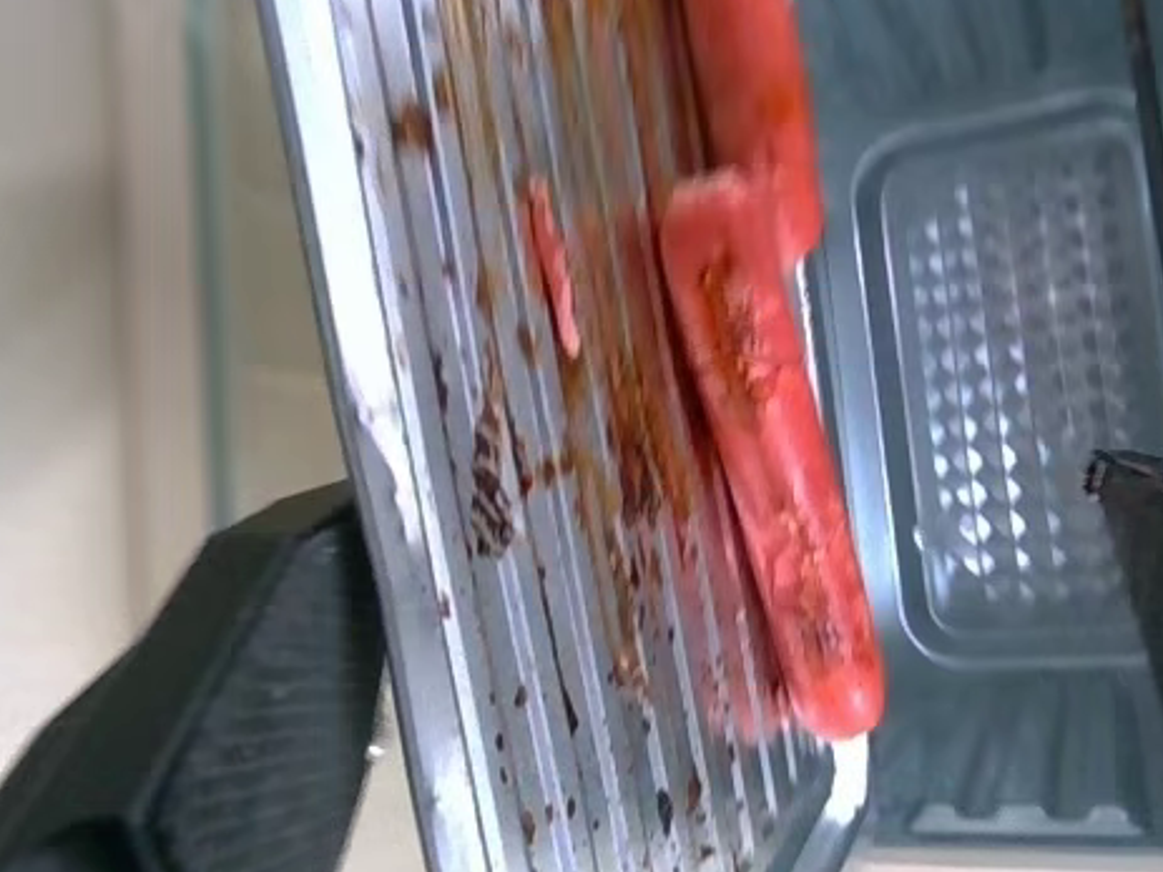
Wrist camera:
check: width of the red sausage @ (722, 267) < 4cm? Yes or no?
Yes.
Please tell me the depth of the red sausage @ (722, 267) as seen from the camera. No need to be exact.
Approx. 16cm.
